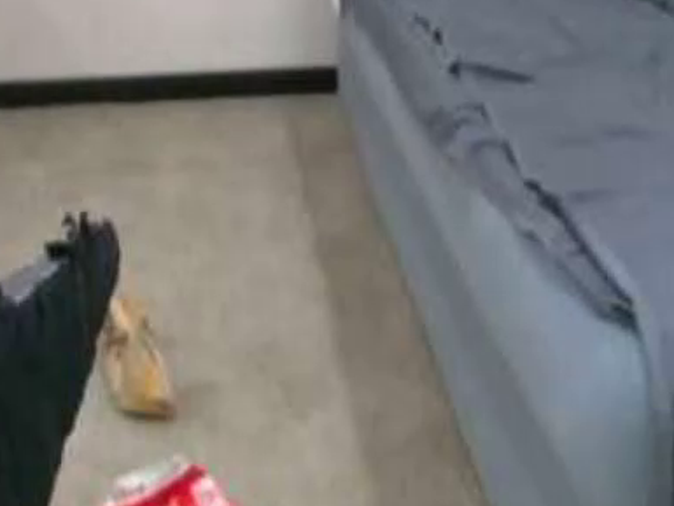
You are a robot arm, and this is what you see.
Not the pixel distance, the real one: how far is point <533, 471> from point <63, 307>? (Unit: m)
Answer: They're about 0.697 m apart.
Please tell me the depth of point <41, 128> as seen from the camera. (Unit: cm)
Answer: Roughly 181.0 cm from the viewpoint.
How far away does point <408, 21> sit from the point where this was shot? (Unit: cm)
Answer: Depth: 117.4 cm.
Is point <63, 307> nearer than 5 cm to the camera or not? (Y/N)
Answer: N
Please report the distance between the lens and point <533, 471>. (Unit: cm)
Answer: Depth: 75.4 cm.
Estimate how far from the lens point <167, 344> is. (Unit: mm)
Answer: 1188 mm or so.
